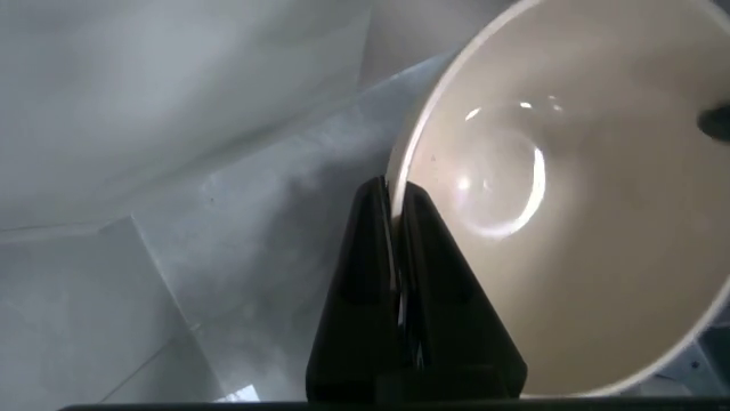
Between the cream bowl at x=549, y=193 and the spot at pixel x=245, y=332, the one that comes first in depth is the cream bowl at x=549, y=193.
